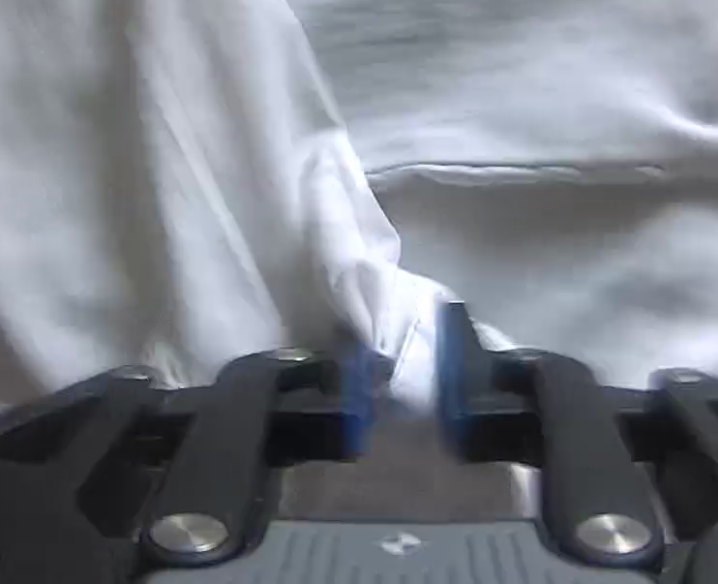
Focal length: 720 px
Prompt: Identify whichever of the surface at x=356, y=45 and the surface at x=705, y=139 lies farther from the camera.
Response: The surface at x=356, y=45.

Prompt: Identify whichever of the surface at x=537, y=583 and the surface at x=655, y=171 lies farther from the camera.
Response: The surface at x=655, y=171.

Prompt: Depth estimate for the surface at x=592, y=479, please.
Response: 6.7 cm.

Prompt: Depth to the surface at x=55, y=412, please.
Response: 8.2 cm.

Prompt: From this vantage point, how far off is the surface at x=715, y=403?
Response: 7.8 cm.

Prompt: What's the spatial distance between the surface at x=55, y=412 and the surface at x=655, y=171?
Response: 13.4 cm.

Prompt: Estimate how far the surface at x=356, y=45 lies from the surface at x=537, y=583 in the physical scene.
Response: 16.1 cm.

